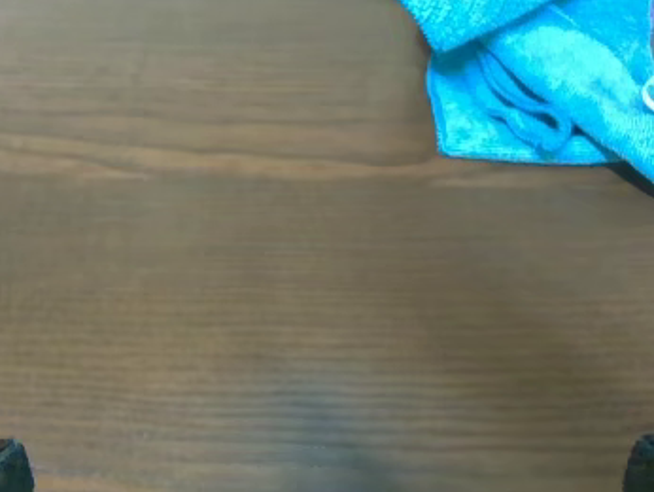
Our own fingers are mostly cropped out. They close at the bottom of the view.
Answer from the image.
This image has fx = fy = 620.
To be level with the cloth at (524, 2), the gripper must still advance 10.9 inches.
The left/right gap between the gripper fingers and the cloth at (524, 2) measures 4.2 inches to the right.
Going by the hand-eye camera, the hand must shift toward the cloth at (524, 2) up.
